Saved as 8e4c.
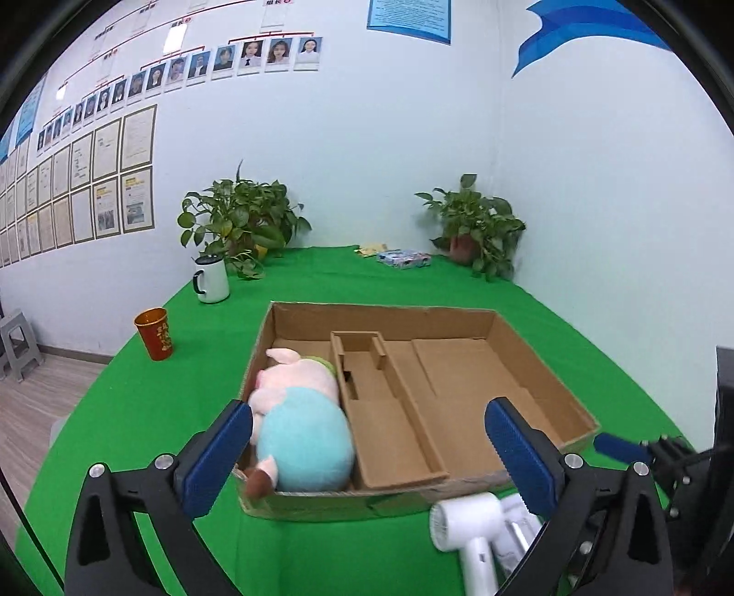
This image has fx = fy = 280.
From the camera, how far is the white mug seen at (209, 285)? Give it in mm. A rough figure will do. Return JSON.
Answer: {"estimate_mm": 651}
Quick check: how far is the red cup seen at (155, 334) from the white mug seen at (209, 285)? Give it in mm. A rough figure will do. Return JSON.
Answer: {"estimate_mm": 261}
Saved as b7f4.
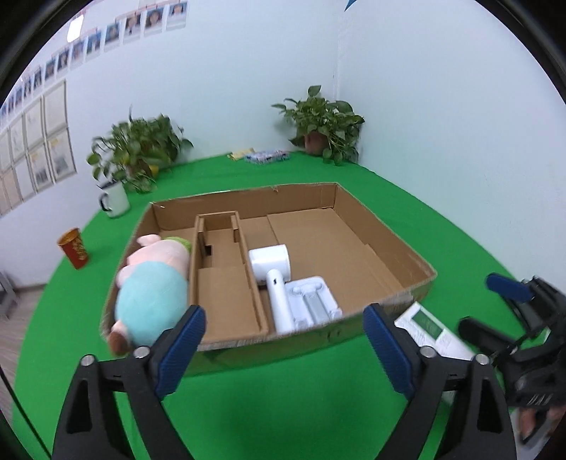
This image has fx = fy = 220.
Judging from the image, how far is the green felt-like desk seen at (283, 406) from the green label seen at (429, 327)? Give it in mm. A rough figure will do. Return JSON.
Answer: {"estimate_mm": 211}
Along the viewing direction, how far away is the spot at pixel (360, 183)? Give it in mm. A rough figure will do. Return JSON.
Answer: {"estimate_mm": 759}
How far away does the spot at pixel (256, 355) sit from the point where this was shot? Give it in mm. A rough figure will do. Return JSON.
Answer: {"estimate_mm": 215}
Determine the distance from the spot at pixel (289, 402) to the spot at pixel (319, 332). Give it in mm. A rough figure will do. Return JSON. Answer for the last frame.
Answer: {"estimate_mm": 91}
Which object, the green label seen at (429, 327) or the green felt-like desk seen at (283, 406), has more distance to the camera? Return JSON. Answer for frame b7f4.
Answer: {"estimate": "green label"}
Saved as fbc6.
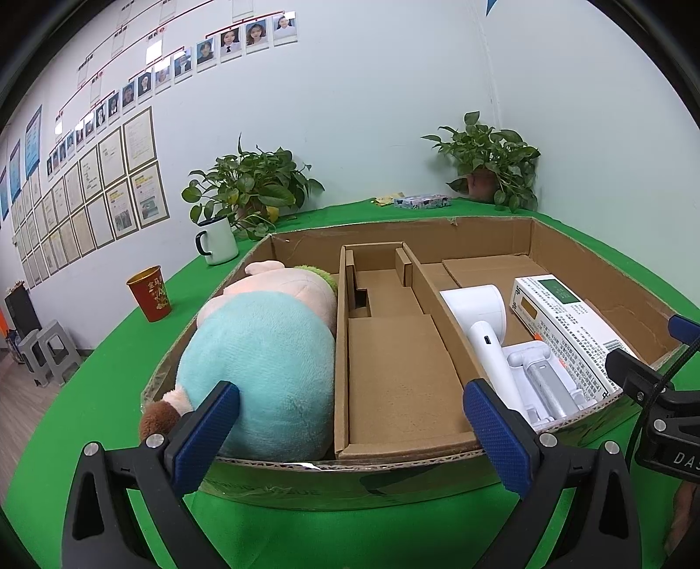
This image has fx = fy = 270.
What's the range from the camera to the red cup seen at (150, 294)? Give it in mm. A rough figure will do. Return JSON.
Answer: {"estimate_mm": 358}
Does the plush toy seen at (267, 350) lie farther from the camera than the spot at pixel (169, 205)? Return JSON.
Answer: {"estimate": false}
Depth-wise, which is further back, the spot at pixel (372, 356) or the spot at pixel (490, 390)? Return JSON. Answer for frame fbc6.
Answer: {"estimate": "spot at pixel (372, 356)"}
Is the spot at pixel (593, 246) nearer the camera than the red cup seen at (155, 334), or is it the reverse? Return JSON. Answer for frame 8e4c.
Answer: {"estimate": "red cup seen at (155, 334)"}
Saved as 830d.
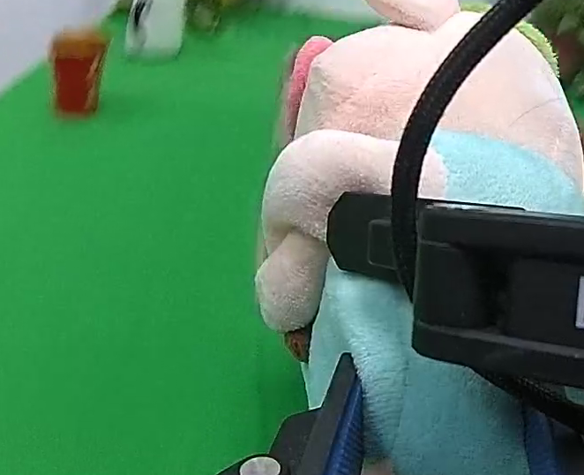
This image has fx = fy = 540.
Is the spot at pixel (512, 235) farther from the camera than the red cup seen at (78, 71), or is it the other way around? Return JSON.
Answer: {"estimate": "red cup seen at (78, 71)"}
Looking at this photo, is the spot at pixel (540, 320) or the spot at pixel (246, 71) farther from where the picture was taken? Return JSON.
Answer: {"estimate": "spot at pixel (246, 71)"}
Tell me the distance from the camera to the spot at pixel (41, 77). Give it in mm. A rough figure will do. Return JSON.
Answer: {"estimate_mm": 600}
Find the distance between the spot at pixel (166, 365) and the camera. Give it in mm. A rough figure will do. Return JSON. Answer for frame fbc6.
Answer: {"estimate_mm": 147}
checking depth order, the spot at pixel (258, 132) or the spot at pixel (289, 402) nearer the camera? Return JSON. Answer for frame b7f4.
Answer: {"estimate": "spot at pixel (289, 402)"}
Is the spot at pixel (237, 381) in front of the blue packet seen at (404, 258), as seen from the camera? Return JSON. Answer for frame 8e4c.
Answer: {"estimate": true}
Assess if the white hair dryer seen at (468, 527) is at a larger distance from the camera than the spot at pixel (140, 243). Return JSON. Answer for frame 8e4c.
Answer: {"estimate": false}
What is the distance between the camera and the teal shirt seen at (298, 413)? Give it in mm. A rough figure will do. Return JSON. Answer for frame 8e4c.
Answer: {"estimate_mm": 247}
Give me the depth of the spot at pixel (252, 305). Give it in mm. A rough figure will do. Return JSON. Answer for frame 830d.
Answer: {"estimate_mm": 363}
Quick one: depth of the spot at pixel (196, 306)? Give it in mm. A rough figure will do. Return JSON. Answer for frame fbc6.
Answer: {"estimate_mm": 410}
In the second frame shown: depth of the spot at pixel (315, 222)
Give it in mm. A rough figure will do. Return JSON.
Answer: {"estimate_mm": 492}
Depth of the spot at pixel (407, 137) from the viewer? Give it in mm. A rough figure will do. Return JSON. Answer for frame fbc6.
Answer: {"estimate_mm": 958}
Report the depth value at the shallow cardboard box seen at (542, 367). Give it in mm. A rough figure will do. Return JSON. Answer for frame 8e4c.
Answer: {"estimate_mm": 396}
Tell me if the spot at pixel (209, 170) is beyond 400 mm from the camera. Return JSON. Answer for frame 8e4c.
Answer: {"estimate": true}
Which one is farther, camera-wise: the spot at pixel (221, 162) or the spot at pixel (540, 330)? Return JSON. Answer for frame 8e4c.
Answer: {"estimate": "spot at pixel (221, 162)"}
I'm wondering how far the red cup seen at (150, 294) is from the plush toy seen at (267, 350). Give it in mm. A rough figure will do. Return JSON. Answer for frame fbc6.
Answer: {"estimate_mm": 382}
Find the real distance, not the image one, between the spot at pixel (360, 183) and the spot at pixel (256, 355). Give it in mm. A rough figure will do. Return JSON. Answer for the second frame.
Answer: {"estimate_mm": 723}
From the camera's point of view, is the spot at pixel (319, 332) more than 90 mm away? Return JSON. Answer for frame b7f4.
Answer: {"estimate": true}
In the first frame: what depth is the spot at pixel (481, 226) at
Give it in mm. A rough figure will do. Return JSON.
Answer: {"estimate_mm": 1008}
